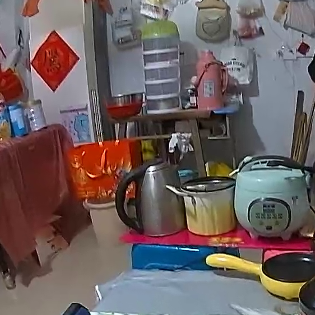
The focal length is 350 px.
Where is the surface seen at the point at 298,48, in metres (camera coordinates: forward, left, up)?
(2.174, -0.933, 0.792)

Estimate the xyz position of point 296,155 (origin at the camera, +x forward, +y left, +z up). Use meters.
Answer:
(2.283, -0.965, 0.029)

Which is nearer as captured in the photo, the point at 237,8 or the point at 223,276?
the point at 223,276

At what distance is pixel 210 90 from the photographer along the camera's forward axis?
2.088m

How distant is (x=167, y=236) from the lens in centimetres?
103.9

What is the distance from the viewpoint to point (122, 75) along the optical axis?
2.618 meters

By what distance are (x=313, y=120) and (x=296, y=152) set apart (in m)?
0.260

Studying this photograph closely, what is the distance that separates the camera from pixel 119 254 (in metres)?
1.975

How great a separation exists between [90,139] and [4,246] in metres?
1.056

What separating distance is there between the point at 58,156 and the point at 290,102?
5.231 feet

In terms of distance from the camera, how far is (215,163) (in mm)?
2216

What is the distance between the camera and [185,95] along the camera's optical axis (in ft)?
7.489

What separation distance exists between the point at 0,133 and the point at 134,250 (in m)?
1.067

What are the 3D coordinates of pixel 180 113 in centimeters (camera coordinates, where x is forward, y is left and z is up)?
(214.4, -13.6, 27.4)

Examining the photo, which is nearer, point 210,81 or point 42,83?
point 210,81

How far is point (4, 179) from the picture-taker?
159.8 centimetres

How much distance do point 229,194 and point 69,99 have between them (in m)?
1.769

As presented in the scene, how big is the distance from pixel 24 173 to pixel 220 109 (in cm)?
119.4

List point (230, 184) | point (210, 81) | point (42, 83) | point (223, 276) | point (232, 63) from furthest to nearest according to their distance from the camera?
point (42, 83), point (232, 63), point (210, 81), point (230, 184), point (223, 276)

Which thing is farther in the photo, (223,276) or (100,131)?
(100,131)

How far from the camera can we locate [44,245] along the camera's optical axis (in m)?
1.987

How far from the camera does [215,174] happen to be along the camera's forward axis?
7.058ft

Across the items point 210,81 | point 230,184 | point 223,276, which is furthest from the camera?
point 210,81
